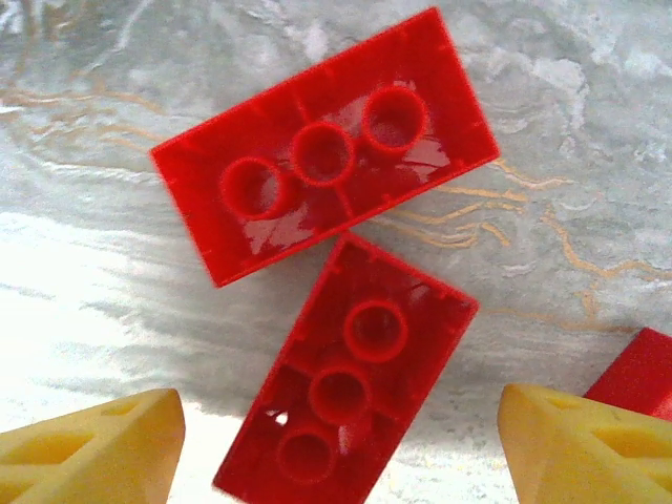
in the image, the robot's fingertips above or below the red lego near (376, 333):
Below.
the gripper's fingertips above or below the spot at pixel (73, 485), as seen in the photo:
Above.
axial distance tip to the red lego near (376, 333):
0.01 m.
